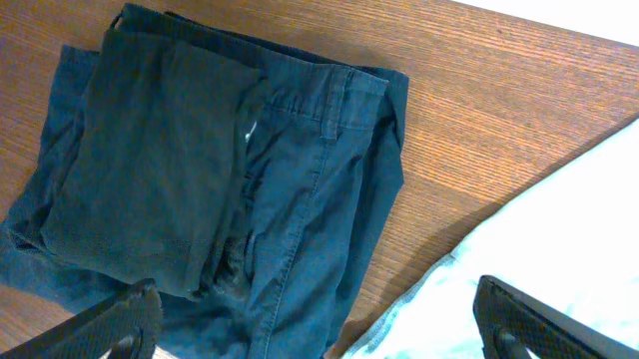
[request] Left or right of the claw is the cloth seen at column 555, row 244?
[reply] Right
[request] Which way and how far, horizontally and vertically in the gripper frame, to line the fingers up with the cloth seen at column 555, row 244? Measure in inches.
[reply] Right by 7 inches, then down by 3 inches
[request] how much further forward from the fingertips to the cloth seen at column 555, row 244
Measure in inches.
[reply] 5 inches
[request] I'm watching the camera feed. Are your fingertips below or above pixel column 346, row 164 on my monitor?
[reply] Below
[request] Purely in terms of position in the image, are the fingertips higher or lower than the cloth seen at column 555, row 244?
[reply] Lower
